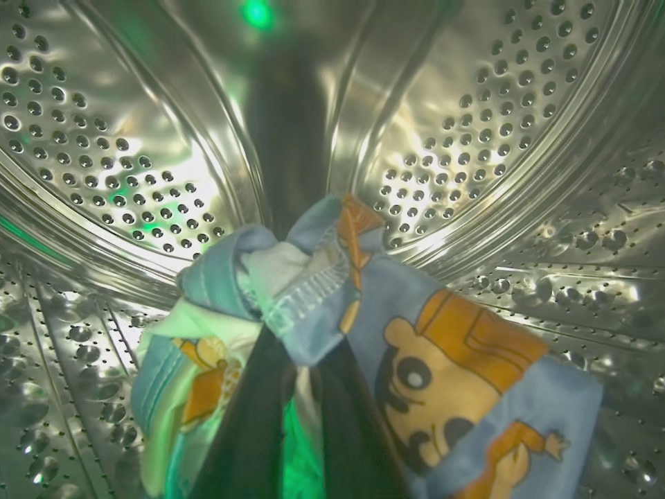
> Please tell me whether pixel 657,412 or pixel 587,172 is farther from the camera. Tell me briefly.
Pixel 587,172, I'd say.
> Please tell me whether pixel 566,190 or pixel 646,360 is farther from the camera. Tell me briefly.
Pixel 566,190, I'd say.
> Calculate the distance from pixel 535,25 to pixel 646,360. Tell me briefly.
Somewhere around 21.5 cm.
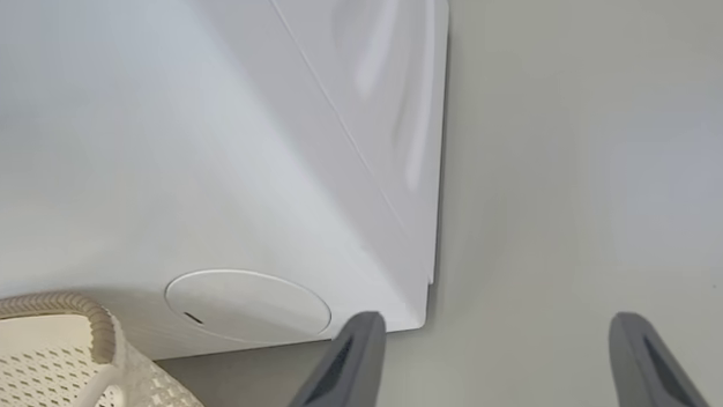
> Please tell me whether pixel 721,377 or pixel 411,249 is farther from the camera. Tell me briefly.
Pixel 411,249, I'd say.
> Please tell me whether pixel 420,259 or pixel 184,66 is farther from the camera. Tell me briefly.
Pixel 420,259, I'd say.
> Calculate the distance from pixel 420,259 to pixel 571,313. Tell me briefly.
Somewhere around 11.5 cm.
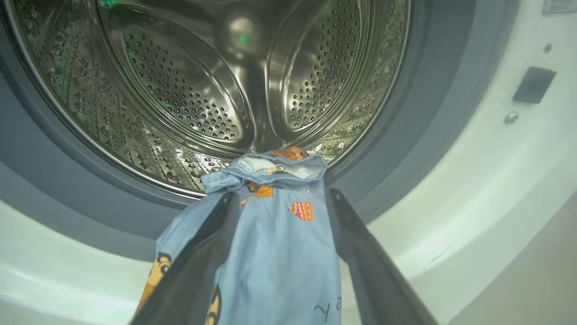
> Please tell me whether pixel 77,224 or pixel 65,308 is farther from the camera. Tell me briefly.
Pixel 65,308, I'd say.
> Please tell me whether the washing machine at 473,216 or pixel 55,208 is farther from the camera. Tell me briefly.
The washing machine at 473,216, I'd say.
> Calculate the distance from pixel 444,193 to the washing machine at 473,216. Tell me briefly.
Somewhere around 3.8 cm.
